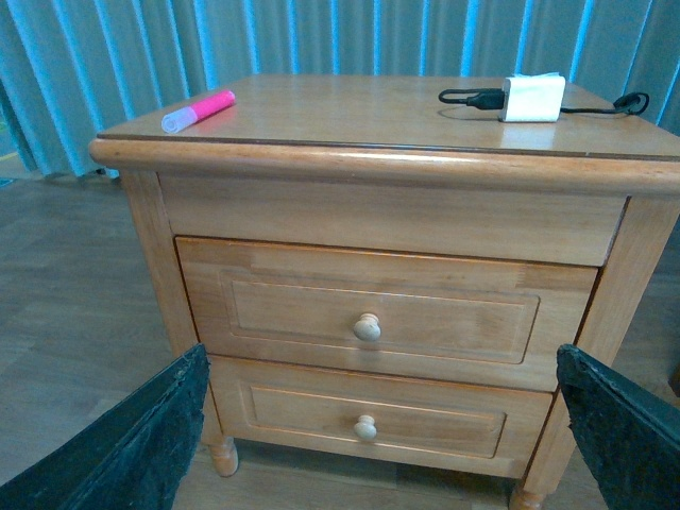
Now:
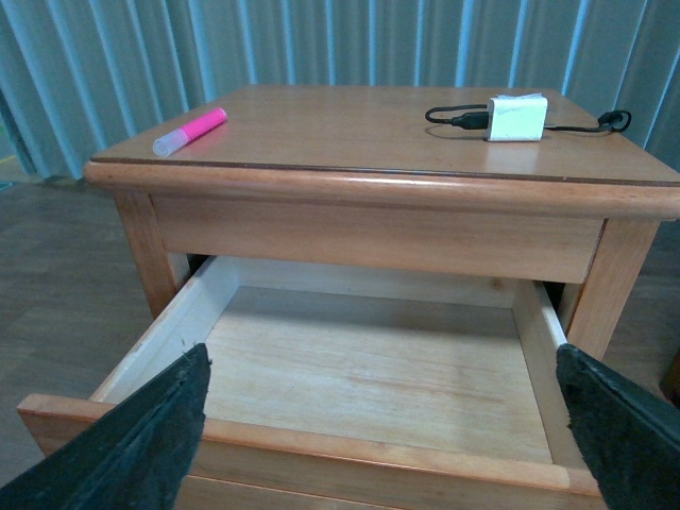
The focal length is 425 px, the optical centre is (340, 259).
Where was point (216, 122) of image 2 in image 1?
[224, 104]
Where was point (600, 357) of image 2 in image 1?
[617, 347]
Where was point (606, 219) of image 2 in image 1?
[628, 197]
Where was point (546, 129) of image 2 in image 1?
[562, 110]
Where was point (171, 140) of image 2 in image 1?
[180, 117]
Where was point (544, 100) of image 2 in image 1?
[562, 79]
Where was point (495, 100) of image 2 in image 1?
[511, 79]
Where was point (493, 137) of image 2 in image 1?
[508, 118]
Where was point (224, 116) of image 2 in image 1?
[233, 98]
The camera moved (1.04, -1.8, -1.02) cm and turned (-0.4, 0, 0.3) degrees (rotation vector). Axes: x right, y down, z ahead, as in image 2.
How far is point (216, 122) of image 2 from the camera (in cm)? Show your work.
Match in image 1: (224, 104)
Lens distortion: small
With the camera's turn undone = (224, 104) rotated by (0.4, 0, -0.3) degrees = (223, 101)
Disparity in y = 101 − 122 = -21 px
Pixels from centre = 101 − 259 = -158 px
Depth = (focal length × move down − pixels from centre × move ahead) ÷ disparity = (425 × (-1.8) − (-158) × (-1.02)) ÷ (-21) = (-765 − 161.16) ÷ (-21) = -926.16 ÷ (-21) = 44.1 cm
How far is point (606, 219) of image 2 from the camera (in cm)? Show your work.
Match in image 1: (628, 197)
Lens distortion: small
With the camera's turn undone = (628, 197) rotated by (0.4, 0, -0.3) degrees = (628, 192)
Disparity in y = 192 − 219 = -27 px
Pixels from centre = 192 − 259 = -67 px
Depth = (focal length × move down − pixels from centre × move ahead) ÷ disparity = (425 × (-1.8) − (-67) × (-1.02)) ÷ (-27) = (-765 − 68.34) ÷ (-27) = -833.34 ÷ (-27) = 30.9 cm
